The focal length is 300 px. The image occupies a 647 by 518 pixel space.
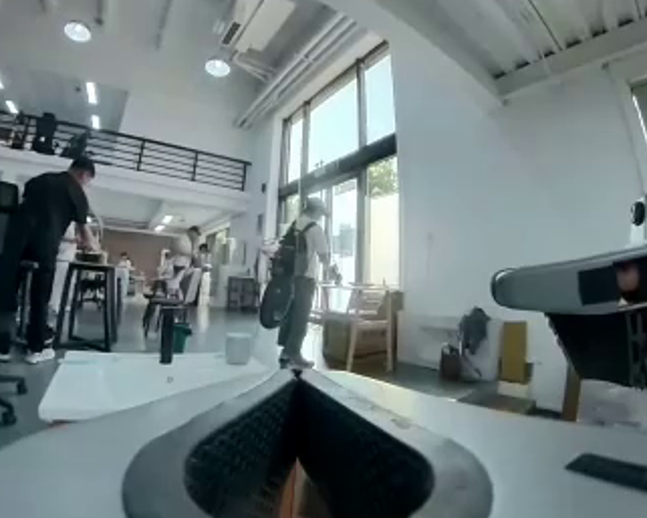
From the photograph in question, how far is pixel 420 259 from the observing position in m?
3.378

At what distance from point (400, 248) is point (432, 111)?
5.500ft

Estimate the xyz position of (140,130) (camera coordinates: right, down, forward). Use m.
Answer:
(-4.257, -2.959, 5.944)

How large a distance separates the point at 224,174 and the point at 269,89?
2402 millimetres

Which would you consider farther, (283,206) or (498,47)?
(283,206)

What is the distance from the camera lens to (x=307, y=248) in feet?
9.200

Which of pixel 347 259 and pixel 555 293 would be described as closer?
pixel 555 293

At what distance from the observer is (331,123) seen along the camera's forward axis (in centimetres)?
546.8

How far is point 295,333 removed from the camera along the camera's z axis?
2725 mm

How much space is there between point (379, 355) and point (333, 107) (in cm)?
455.1

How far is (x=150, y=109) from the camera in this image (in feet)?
19.768

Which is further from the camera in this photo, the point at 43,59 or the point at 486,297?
the point at 43,59

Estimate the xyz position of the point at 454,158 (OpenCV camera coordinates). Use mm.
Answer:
(1425, -1056, 3061)

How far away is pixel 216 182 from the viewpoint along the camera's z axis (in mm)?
7112

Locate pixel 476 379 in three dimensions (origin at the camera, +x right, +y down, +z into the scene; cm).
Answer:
(134.1, 107.2, 250.7)

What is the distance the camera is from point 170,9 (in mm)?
4662

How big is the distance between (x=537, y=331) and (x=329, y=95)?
5319 millimetres

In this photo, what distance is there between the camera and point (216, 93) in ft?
22.761

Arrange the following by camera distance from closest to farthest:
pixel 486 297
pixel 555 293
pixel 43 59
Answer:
pixel 555 293 → pixel 486 297 → pixel 43 59

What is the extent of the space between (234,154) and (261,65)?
7.871 ft

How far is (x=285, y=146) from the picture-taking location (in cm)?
674.3

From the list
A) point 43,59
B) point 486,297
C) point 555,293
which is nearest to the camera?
point 555,293

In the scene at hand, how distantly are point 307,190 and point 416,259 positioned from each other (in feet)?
9.948
